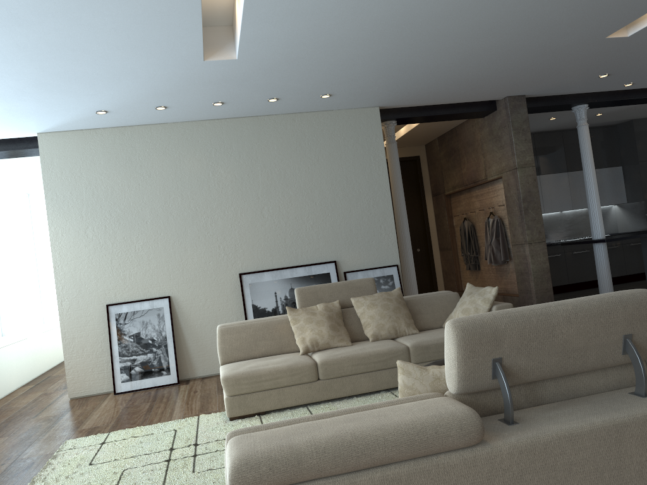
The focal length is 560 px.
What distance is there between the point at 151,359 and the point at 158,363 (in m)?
0.09

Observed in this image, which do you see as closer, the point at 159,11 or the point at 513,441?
the point at 513,441

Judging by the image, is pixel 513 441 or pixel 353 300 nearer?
pixel 513 441

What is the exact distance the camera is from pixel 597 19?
502cm

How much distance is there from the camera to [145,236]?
645 centimetres

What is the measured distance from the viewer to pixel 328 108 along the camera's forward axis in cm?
686

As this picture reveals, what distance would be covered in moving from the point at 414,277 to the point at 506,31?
345cm

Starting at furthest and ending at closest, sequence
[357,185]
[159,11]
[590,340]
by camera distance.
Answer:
[357,185] → [159,11] → [590,340]

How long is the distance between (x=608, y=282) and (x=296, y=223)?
15.3 feet

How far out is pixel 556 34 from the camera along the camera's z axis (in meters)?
5.28

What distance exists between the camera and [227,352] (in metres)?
4.93

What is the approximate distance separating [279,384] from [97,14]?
2979 mm

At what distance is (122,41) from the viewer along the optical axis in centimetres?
419

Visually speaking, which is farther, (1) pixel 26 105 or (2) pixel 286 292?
(2) pixel 286 292

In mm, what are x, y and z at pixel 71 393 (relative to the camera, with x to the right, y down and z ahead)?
(-2792, 1678, 6214)

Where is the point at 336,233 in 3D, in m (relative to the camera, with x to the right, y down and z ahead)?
(0.16, -0.10, 6.89)

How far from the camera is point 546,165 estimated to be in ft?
34.4

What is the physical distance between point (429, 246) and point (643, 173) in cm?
423

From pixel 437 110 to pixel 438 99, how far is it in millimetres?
428

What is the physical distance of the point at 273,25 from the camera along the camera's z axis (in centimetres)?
426

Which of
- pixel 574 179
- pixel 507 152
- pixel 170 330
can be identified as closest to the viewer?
pixel 170 330

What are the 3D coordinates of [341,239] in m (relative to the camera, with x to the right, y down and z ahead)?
(0.22, -0.03, 6.89)

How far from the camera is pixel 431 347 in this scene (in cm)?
472
